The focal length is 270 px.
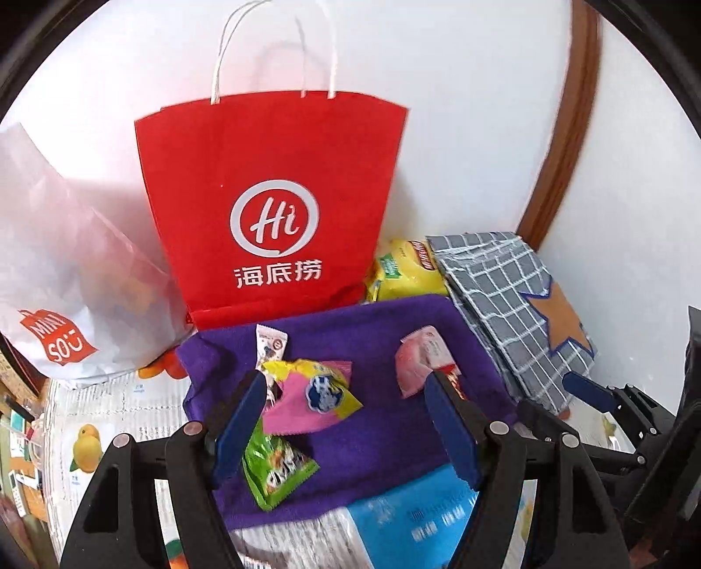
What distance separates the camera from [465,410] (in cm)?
8.2

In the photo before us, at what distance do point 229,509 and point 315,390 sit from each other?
0.438 ft

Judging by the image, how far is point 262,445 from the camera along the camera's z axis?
0.193 m

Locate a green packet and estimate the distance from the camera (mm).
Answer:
(274, 468), 191 mm

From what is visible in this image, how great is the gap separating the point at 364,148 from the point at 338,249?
11.3cm

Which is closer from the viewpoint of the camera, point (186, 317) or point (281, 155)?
point (281, 155)

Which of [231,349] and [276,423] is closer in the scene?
[276,423]

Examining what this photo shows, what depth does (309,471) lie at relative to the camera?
221 millimetres

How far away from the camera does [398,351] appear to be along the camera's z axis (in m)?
0.313

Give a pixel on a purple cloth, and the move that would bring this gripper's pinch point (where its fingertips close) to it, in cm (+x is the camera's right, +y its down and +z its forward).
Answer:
(381, 420), offset (3.9, 9.1, 13.9)

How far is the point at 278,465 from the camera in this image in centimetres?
19.3

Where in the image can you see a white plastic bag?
[66, 280]

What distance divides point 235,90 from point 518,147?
19.69 inches

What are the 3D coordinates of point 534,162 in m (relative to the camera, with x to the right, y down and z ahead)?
(0.411, -0.309, 0.417)

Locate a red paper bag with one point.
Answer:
(272, 210)

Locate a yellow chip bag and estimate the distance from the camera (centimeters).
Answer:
(405, 271), 38.6 centimeters

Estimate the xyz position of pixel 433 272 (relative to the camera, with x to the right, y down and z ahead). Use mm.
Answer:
(138, -49, 405)

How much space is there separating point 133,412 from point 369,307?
1.073 ft

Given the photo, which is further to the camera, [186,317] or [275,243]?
[186,317]

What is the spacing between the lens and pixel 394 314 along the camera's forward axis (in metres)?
0.354

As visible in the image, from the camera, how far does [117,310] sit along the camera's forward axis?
0.196 meters

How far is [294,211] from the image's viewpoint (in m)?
0.236

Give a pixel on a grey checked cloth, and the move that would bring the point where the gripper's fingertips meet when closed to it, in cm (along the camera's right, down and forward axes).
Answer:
(508, 302), offset (27.3, -3.8, 26.1)
